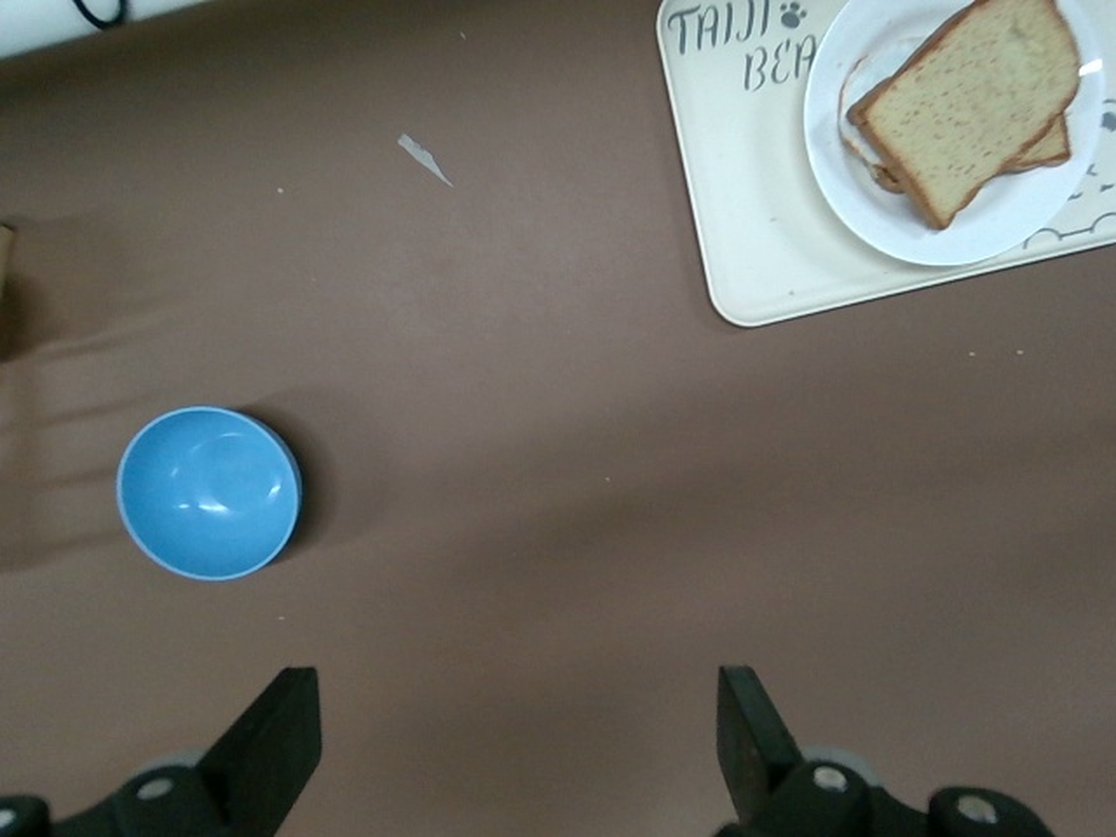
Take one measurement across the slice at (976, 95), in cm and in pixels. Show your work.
Real size ≈ 11.0 cm
Opposite edges: (928, 39), (1027, 154)
Size in pixels = √((1027 - 928)² + (154 - 39)²) = 152 px
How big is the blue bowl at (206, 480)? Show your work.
Real size ≈ 13.1 cm
Opposite edges: (121, 464), (295, 522)
Size in pixels = √((295 - 121)² + (522 - 464)²) = 183 px
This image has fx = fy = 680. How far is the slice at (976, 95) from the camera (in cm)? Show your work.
Distance = focal length · real size / size in pixels = 680 · 11.0 / 152 = 49.2 cm
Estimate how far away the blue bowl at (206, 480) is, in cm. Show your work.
Distance = focal length · real size / size in pixels = 680 · 13.1 / 183 = 48.7 cm
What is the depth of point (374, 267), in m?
0.536
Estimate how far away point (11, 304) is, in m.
0.534
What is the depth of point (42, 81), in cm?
51.1
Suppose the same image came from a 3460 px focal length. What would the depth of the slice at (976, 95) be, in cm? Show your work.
Distance = focal length · real size / size in pixels = 3460 · 11.0 / 152 = 250.4 cm
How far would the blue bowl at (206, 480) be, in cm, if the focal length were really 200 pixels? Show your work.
Distance = focal length · real size / size in pixels = 200 · 13.1 / 183 = 14.3 cm
